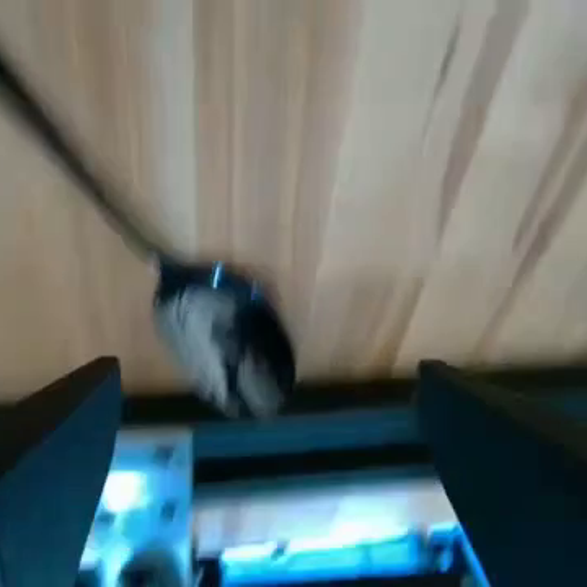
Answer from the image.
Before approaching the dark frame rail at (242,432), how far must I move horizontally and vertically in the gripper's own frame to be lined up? 0.2 cm to the left / 7.9 cm down
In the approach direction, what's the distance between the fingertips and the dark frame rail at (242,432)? roughly 9.3 cm
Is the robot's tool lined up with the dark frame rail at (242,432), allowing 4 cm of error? no
